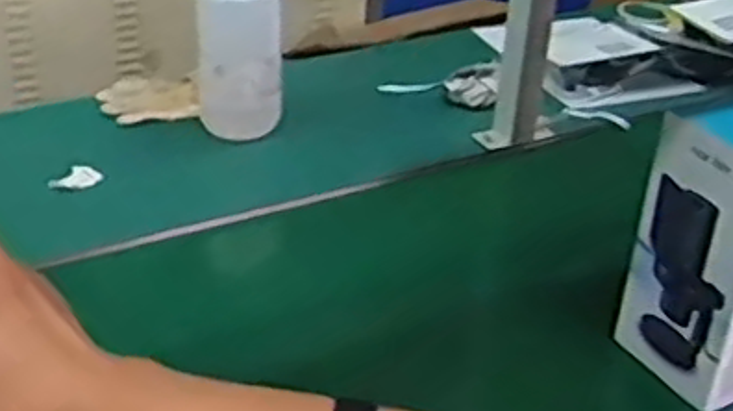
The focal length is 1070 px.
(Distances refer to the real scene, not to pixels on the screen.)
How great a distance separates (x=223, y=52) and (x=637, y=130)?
547 millimetres

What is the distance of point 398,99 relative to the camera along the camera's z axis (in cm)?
140.0

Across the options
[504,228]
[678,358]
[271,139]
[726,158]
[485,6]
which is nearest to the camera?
[726,158]

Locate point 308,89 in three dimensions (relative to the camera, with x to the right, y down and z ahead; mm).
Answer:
(-74, -148, 1362)

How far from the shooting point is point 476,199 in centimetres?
117.6

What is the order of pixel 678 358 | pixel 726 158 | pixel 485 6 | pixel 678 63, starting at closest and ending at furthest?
pixel 726 158 → pixel 678 358 → pixel 678 63 → pixel 485 6

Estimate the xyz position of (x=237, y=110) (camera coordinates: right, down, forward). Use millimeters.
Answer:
(-154, -114, 1279)

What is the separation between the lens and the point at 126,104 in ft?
4.43

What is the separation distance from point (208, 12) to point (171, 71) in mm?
1168

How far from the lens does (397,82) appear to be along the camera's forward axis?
141.5 cm

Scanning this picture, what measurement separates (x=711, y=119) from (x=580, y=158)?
46.8cm

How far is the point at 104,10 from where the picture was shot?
2230mm

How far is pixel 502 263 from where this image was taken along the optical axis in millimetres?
1144

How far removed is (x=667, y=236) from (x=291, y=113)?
0.58 m

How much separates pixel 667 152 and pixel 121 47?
5.363ft

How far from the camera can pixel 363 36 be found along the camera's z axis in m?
2.67

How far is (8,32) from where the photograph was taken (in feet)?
7.23

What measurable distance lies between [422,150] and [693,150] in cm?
52.4

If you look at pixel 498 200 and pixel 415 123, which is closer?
pixel 498 200

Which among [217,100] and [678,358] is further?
[217,100]

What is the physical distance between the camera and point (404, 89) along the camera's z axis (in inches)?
55.38

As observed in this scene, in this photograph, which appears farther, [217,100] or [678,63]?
[678,63]

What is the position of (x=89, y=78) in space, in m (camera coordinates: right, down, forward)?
(-0.591, -0.271, 2.292)
